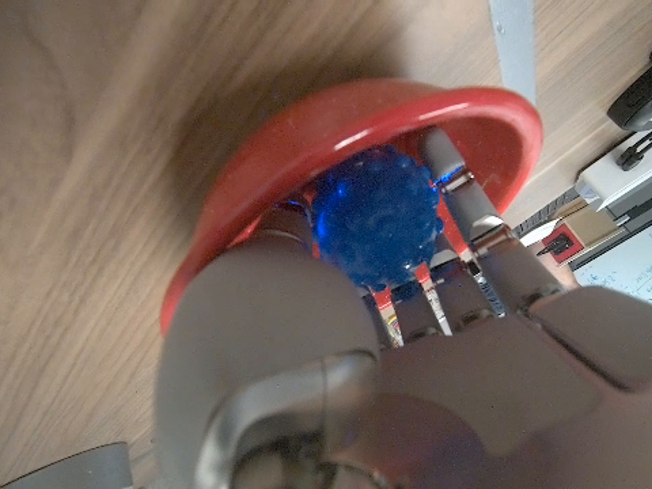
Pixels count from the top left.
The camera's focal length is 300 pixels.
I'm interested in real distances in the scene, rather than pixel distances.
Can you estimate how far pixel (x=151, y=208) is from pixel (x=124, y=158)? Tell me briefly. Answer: Best guess: 2.2 centimeters.
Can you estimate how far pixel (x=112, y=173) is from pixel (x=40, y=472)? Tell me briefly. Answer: Best guess: 34.6 centimeters.
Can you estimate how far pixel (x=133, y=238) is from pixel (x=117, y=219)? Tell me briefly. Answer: Best guess: 1.1 centimeters.
